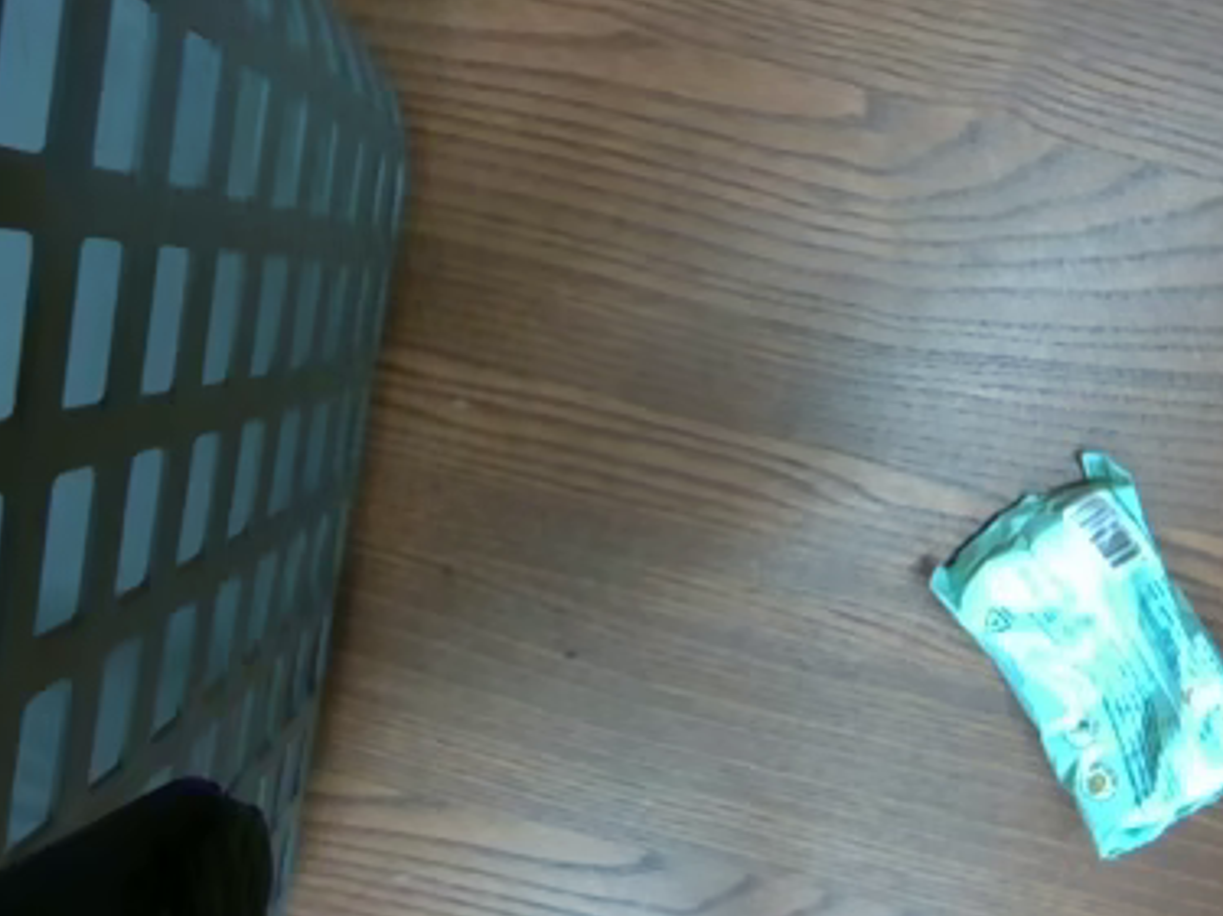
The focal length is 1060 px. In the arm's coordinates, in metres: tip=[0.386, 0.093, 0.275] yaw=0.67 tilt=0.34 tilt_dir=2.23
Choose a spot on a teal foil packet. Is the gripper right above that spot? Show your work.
Teal foil packet: pixel (1103, 666)
Going straight down, the gripper lands at: (748, 474)
Gap right in the image ≈ 0.121 m
Gap up in the image ≈ -0.061 m
Image right, in the arm's axes = (cos(yaw), sin(yaw)) = (cos(0.67), sin(0.67)) = (0.784, 0.621)
Image up, in the arm's axes = (-sin(yaw), cos(yaw)) = (-0.621, 0.784)
Move = gap right × image right + gap up × image up = 0.121 × (0.784, 0.621) + (-0.061) × (-0.621, 0.784) = (0.133, 0.027) m
Target = tip + move = (0.386, 0.093) + (0.133, 0.027) = (0.519, 0.120) m
Length of the move = √(0.133² + 0.027²) = 0.136 m
Lined up (within 0.02 m)? 0.136 ≥ 0.02, so no
